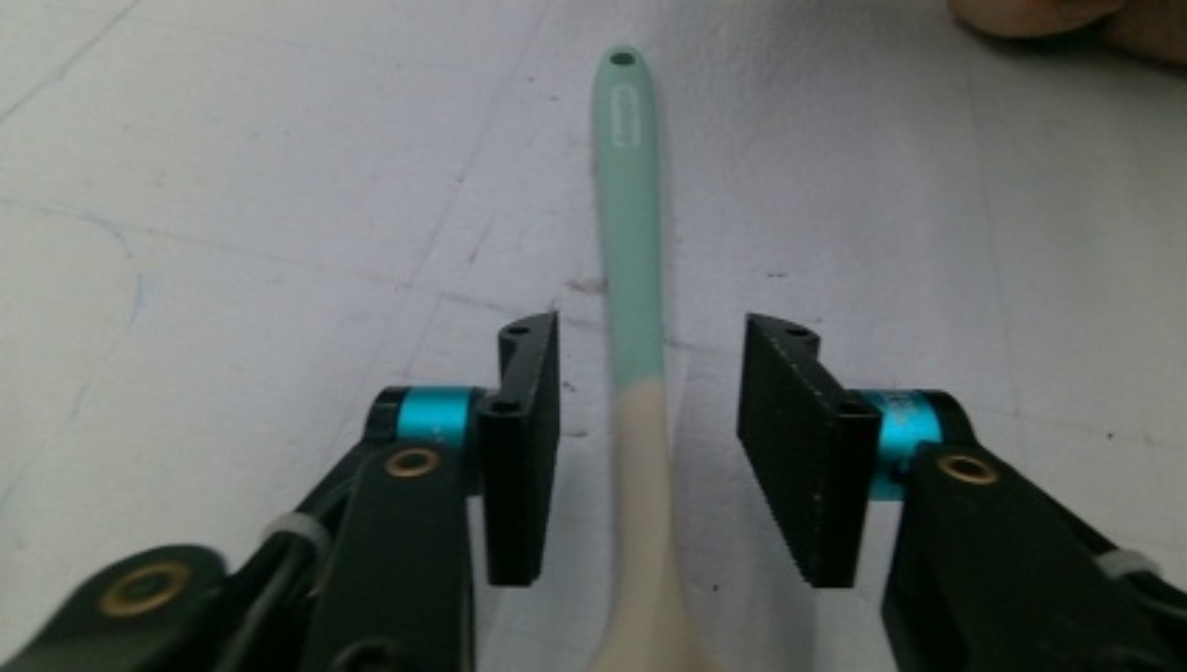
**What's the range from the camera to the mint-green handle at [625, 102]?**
It's 15.6 centimeters away.

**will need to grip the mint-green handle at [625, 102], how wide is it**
About 1.3 centimeters.

